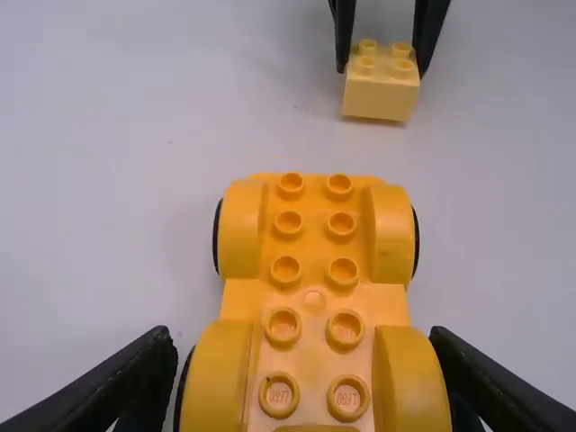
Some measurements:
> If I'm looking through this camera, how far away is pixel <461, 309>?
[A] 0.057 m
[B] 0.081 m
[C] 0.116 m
[C] 0.116 m
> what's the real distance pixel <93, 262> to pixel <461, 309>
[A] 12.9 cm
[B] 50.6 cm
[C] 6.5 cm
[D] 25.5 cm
[A] 12.9 cm
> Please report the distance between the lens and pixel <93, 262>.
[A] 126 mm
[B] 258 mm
[A] 126 mm
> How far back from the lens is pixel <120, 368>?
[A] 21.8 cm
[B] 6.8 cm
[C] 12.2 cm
[B] 6.8 cm
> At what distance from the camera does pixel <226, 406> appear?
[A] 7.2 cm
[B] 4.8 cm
[A] 7.2 cm
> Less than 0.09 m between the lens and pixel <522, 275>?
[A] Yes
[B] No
[B] No
